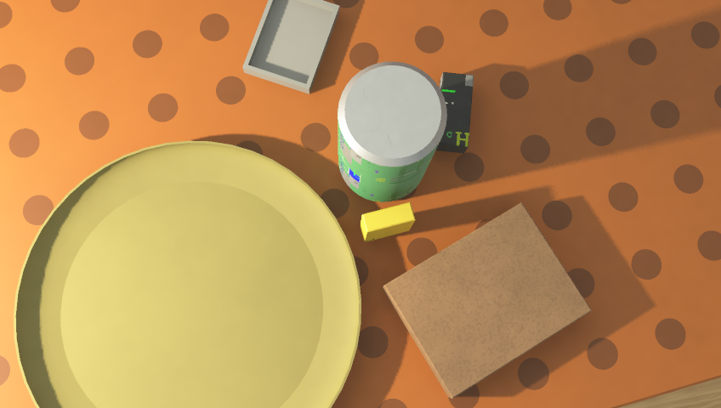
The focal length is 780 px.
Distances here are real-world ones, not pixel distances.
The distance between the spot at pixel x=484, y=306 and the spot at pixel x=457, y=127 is 13.1 centimetres.
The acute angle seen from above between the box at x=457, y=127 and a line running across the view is 84 deg.
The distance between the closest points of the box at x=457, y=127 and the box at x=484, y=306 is 5.5 centimetres.
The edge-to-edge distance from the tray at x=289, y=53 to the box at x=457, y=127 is 9.1 centimetres.
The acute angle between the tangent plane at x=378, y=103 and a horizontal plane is 0 deg.
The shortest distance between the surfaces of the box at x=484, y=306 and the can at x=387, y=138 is 4.9 centimetres.
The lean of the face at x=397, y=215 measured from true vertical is 90 deg.
